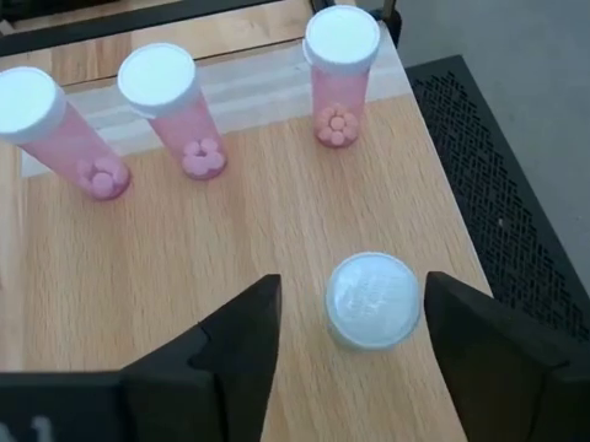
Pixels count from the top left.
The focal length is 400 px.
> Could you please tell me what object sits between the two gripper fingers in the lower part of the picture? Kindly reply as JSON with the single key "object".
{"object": "capped bottle"}
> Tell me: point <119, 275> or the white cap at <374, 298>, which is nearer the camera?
white cap at <374, 298>
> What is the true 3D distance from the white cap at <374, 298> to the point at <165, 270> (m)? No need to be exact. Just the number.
0.10
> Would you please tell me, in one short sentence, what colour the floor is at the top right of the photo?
The floor there is grey.
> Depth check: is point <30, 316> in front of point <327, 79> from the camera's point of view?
No
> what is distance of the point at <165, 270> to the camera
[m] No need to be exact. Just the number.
0.18
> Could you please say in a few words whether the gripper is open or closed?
It is open.
